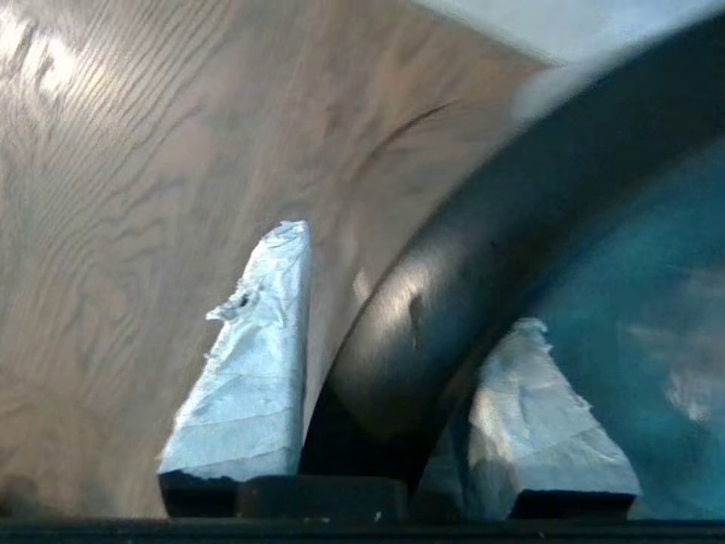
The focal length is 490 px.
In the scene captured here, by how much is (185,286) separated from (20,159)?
18.7 centimetres

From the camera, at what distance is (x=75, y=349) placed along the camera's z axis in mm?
451

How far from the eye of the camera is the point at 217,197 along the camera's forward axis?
1.379 feet

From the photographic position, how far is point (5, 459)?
0.48 meters

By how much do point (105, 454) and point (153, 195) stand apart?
0.879 ft

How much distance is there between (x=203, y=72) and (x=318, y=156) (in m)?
0.12

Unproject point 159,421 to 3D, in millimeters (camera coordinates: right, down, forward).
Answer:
(-200, 147, 464)

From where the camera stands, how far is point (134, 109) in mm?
407

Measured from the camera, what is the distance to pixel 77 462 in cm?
47.5

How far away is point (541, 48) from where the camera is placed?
39.5cm

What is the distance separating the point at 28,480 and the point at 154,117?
397 millimetres

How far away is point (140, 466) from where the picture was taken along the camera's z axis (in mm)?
474

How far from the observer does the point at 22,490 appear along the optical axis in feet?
1.59

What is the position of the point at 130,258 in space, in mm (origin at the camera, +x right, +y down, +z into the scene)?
(-214, -12, 432)
